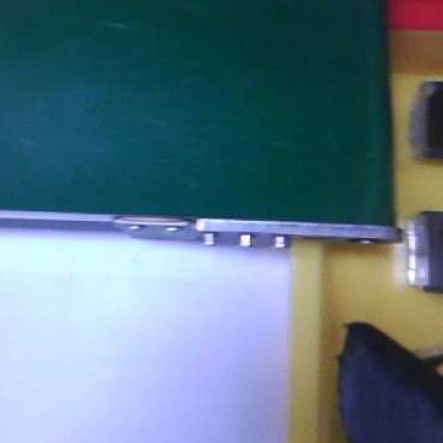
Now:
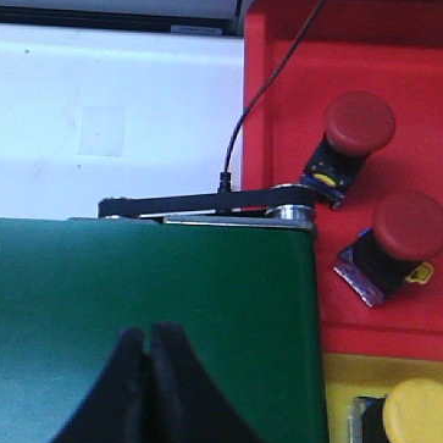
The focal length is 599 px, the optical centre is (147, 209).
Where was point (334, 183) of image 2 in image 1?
out of view
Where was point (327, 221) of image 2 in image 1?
out of view
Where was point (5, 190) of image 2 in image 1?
out of view
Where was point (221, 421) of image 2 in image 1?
on the gripper
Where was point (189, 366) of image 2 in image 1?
on the gripper
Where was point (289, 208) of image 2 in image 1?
out of view
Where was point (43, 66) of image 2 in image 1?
out of view
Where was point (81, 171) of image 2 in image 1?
out of view
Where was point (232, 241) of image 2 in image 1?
out of view
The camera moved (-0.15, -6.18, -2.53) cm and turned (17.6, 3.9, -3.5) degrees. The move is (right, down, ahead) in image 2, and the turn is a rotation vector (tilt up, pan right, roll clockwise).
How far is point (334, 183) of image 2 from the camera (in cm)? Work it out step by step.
Match in image 1: out of view, so can't triangulate
Depth by eye ≈ 35.3 cm
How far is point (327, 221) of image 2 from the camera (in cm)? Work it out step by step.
Match in image 1: out of view, so can't triangulate
Depth by eye ≈ 38.1 cm
